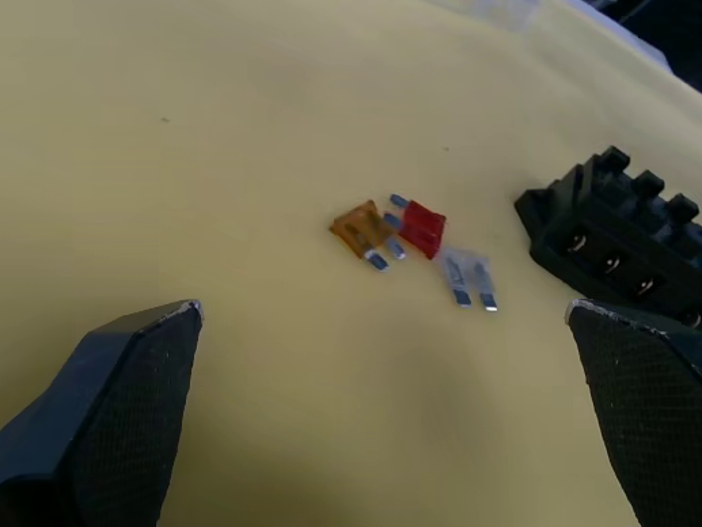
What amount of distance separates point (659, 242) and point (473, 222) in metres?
0.060

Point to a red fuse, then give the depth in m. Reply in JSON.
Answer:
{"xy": [422, 228], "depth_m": 0.163}

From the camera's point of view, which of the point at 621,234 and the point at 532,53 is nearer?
the point at 621,234

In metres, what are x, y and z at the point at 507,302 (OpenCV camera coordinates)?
(0.049, 0.012, 0.168)

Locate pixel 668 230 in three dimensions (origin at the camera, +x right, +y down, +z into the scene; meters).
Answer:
(0.109, -0.011, 0.185)

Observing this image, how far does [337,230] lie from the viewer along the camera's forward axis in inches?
5.88

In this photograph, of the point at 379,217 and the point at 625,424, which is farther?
the point at 379,217

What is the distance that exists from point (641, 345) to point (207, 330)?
7.7 cm

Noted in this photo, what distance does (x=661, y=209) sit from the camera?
186mm

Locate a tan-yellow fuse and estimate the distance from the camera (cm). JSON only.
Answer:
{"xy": [361, 232], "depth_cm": 15.2}

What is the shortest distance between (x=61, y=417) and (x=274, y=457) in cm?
4.4

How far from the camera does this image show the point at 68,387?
0.064 m

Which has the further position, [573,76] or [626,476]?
[573,76]

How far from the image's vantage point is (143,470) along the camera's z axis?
0.241 ft

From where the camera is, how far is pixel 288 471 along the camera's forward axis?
0.095 metres

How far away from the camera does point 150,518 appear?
0.073 metres

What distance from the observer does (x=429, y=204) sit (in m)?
0.183

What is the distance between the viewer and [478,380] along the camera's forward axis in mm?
136

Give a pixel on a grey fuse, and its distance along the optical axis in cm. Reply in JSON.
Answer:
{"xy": [470, 277], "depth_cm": 16.6}
